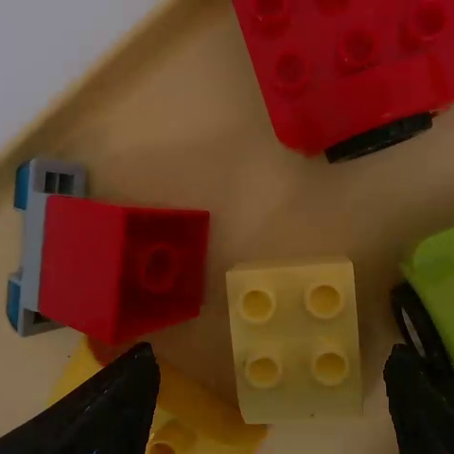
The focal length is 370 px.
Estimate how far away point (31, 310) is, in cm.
10.6
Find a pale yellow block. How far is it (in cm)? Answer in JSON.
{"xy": [292, 309], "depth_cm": 9.4}
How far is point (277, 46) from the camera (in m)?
0.090
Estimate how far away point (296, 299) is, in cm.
9.3
